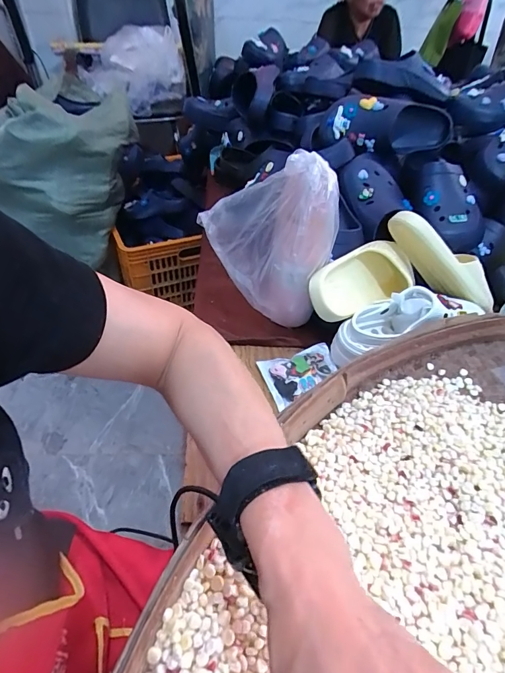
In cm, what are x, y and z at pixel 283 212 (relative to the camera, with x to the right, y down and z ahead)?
(4.3, -16.9, 51.5)

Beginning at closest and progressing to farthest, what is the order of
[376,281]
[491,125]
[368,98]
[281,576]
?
[281,576] → [376,281] → [368,98] → [491,125]

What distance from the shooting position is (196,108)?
1.085 meters

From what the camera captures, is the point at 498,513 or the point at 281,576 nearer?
the point at 281,576

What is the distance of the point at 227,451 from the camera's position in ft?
0.751

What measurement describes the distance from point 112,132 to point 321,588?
3.980ft

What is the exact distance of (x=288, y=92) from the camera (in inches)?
39.94

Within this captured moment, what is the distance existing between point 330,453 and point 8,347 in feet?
1.102

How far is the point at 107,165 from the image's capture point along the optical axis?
1055 mm

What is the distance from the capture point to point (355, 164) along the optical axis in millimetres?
733

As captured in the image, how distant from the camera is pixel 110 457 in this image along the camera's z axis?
109.2 cm

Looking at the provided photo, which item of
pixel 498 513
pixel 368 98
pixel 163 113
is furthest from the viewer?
pixel 163 113

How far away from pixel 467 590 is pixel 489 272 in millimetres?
604

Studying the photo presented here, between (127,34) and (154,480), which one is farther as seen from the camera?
(127,34)

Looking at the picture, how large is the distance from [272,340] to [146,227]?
1033mm

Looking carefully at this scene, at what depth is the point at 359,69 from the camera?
3.063 feet

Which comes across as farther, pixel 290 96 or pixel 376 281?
pixel 290 96

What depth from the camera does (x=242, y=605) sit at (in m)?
0.311

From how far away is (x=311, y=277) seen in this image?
0.538 metres

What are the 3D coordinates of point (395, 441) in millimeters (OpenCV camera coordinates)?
(165, 121, 435)

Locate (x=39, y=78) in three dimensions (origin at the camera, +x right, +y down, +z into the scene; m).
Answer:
(-0.974, -1.183, 1.733)

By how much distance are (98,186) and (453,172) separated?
2.919ft

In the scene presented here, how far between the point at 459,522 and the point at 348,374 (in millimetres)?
183
